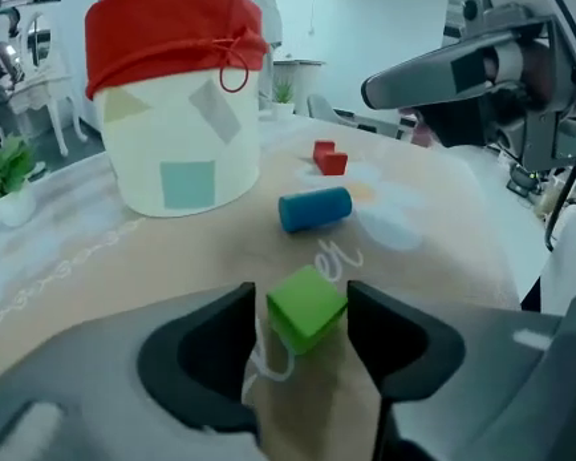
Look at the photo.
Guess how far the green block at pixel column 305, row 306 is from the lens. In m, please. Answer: Roughly 0.10m from the viewpoint.
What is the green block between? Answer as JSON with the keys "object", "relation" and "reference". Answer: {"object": "green block", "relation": "between", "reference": "black gripper fingers"}
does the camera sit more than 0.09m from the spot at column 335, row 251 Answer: Yes
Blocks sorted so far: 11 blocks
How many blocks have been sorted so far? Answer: 11 blocks
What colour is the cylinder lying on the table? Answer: The cylinder is blue.
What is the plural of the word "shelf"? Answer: Shelves
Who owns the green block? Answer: I can't tell from the photo who owns the green block.
